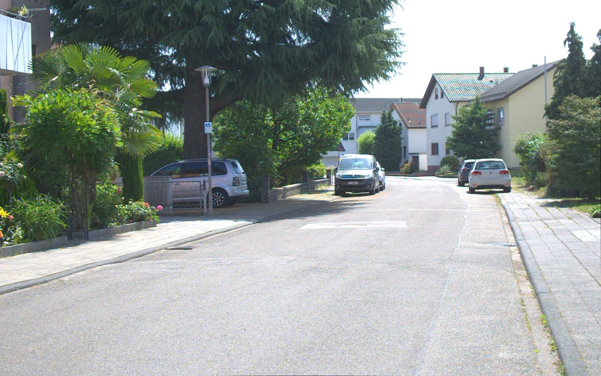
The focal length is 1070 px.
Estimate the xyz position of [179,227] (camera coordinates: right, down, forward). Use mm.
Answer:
(-2748, 995, 24790)

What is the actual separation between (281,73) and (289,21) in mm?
1676

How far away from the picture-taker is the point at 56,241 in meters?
19.2

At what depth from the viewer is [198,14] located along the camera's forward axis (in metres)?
32.2

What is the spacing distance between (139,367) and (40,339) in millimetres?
1853

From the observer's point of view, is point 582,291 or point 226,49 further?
point 226,49

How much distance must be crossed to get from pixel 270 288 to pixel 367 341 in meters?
3.61

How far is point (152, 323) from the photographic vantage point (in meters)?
10.3

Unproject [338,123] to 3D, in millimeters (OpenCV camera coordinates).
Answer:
(1909, -2871, 50983)

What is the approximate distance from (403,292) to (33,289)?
4948 millimetres

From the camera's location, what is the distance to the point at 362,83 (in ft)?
118

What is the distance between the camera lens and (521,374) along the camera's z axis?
776 centimetres

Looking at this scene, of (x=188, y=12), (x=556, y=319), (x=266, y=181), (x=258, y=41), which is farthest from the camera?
(x=266, y=181)

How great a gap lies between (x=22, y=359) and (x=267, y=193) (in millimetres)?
30559

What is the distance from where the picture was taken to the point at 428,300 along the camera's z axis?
1170cm

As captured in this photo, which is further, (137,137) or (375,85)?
(375,85)

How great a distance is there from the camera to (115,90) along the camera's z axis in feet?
75.9

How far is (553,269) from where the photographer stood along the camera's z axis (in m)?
14.6

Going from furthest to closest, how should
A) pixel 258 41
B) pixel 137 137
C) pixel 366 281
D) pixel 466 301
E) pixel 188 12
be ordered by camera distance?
1. pixel 258 41
2. pixel 188 12
3. pixel 137 137
4. pixel 366 281
5. pixel 466 301

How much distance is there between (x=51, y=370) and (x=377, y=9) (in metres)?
31.7

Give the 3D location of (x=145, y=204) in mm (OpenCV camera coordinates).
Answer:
(-3519, 452, 24642)

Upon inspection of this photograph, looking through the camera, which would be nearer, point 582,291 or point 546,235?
point 582,291

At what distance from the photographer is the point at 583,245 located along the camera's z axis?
17909 millimetres
